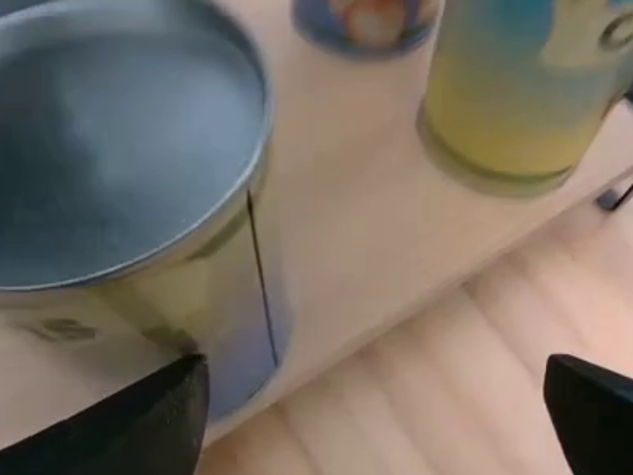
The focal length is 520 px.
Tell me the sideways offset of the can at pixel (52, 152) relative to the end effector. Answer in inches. Left 2.3 in.
